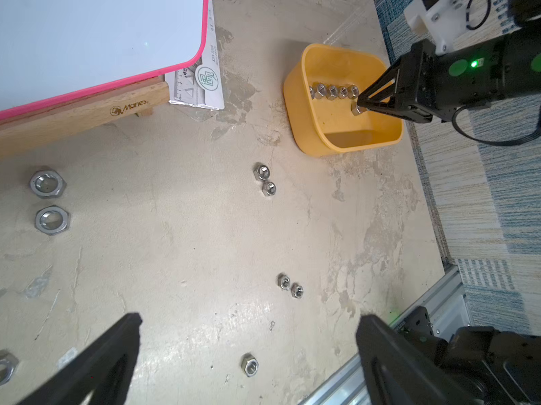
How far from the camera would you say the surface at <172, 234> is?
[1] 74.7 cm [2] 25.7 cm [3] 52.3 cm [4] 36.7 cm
2
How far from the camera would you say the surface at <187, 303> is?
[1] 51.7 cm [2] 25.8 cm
2
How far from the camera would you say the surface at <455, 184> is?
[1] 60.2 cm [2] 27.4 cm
1
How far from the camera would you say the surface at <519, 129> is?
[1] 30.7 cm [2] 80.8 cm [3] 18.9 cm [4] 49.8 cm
4
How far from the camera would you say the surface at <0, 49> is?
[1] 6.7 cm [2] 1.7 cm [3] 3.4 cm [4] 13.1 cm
4
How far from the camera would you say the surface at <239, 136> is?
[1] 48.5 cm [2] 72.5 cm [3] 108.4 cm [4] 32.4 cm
4
